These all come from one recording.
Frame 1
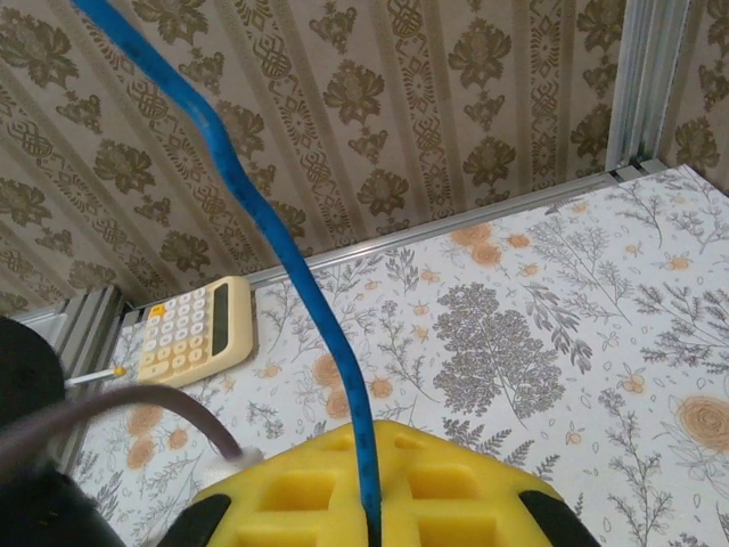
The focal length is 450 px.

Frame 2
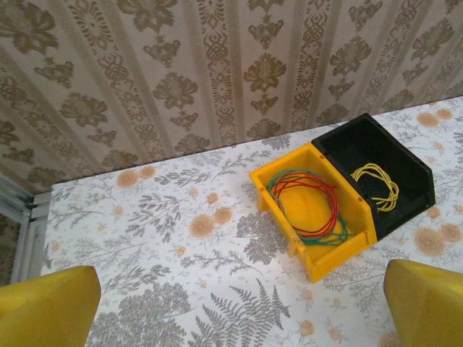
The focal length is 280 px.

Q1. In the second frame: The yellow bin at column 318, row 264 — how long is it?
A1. It's 180 mm long.

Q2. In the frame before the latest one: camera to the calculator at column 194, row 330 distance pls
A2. Approximately 487 mm.

